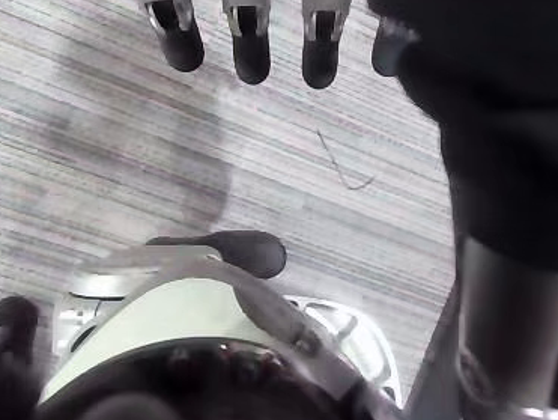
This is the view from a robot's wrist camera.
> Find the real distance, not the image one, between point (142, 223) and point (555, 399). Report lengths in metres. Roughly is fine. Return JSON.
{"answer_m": 0.56}
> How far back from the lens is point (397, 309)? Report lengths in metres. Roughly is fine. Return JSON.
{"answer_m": 0.67}
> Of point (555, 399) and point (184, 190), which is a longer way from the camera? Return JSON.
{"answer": "point (184, 190)"}
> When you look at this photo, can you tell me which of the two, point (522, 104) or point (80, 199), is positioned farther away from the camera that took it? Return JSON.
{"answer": "point (80, 199)"}
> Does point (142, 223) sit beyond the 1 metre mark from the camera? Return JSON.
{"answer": false}
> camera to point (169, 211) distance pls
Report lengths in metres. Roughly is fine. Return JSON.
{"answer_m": 0.61}
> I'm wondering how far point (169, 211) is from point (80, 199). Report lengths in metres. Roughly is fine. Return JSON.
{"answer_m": 0.11}
